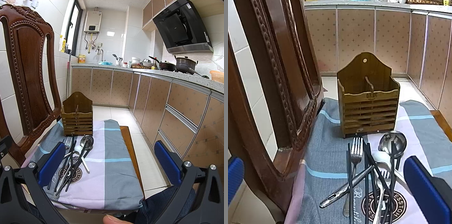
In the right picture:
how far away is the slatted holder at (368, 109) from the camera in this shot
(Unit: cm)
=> about 42.6 centimetres
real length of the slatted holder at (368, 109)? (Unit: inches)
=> about 7.6 inches
